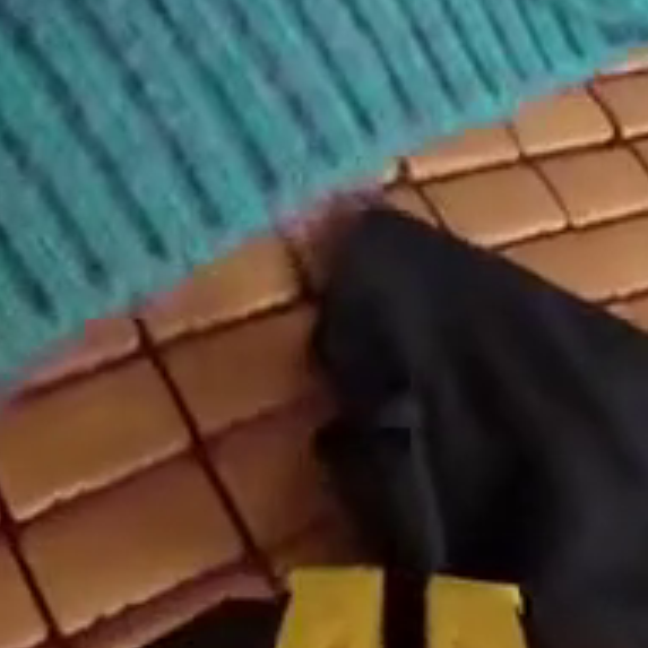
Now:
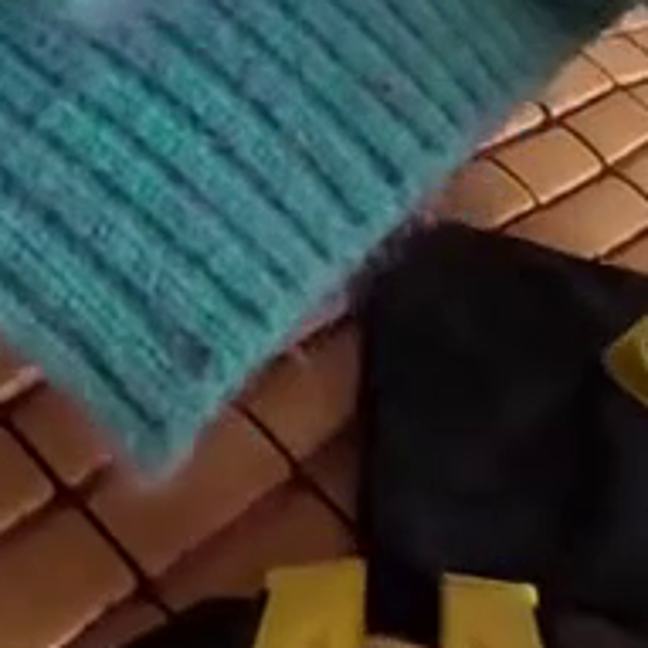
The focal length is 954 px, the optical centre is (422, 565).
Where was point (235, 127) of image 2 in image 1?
[96, 98]
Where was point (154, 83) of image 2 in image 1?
[24, 35]
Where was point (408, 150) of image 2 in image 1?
[295, 153]
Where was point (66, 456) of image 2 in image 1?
out of view
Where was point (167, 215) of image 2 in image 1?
out of view
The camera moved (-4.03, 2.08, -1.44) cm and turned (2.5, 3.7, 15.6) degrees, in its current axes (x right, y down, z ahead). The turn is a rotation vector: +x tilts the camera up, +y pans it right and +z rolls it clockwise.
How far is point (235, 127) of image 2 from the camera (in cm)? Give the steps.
Match in image 1: (96, 98)
Lens distortion: too large to triangulate
Depth by eye ~ 13.2 cm
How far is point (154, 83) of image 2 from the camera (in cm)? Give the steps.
Match in image 1: (24, 35)
Lens distortion: too large to triangulate
Depth by eye ~ 12.7 cm
